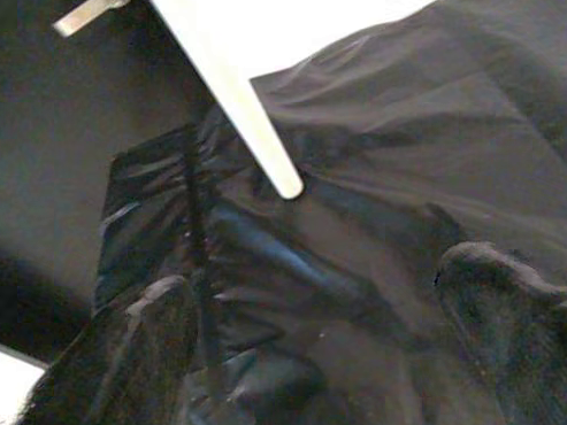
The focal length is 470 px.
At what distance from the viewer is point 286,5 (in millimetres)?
565

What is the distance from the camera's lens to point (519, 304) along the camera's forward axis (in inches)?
3.01

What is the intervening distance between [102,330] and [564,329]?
2.70 inches

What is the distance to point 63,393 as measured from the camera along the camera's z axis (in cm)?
6.0

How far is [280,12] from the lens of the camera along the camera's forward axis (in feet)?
1.87

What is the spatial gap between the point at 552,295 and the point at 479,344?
0.02 metres

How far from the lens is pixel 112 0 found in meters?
0.64

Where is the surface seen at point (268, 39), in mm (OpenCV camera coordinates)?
(-19, -215, 589)

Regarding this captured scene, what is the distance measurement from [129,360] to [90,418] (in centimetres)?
1.1

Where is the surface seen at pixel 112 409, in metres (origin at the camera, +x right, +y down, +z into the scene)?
(-0.023, 0.027, 0.062)

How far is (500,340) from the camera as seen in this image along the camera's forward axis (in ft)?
0.27

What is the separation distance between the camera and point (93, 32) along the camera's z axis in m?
0.69

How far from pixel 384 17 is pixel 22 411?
617 mm

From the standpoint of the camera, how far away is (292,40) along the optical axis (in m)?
0.59

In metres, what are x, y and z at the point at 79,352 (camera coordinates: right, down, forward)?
(-0.030, 0.020, 0.066)

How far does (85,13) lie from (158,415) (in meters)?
0.69

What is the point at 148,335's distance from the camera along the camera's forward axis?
0.243ft
